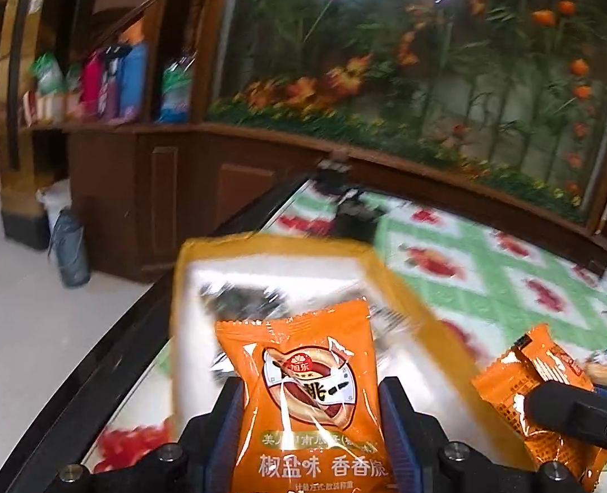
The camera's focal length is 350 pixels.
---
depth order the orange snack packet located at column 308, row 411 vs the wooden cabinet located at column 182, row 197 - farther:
wooden cabinet
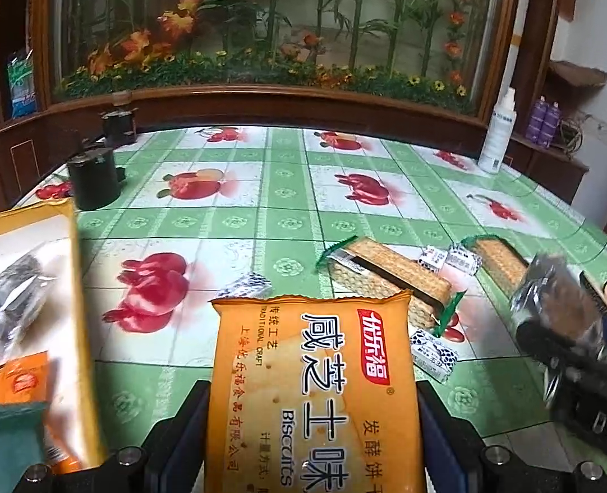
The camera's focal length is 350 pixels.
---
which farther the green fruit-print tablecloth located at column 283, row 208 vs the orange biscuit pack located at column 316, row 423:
green fruit-print tablecloth
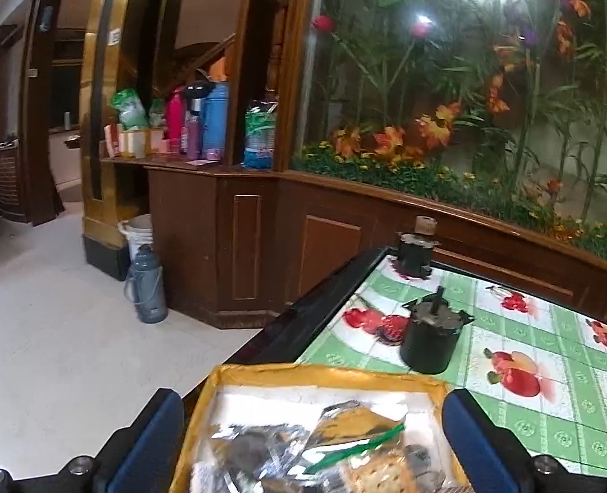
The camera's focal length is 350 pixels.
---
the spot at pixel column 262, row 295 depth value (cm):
157.9
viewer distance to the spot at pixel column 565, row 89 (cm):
87.8
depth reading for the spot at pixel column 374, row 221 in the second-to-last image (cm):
35.5
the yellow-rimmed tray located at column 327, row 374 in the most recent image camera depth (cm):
24.2
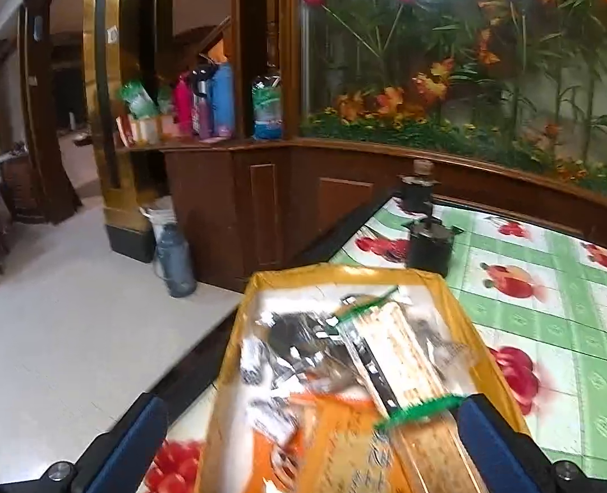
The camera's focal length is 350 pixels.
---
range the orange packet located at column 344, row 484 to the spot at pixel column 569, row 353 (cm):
29.1
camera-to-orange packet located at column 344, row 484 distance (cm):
13.7
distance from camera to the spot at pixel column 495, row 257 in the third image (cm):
110.9
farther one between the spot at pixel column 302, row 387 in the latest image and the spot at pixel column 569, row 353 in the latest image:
spot at pixel column 569, row 353 in the latest image
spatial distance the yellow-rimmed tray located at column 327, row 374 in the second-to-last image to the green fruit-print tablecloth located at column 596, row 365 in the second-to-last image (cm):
41.3
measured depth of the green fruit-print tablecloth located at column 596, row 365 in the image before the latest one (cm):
33.5
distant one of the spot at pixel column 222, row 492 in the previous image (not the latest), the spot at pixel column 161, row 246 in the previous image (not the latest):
spot at pixel column 161, row 246 in the previous image (not the latest)
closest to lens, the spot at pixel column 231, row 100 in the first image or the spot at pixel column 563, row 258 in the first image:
spot at pixel column 563, row 258 in the first image
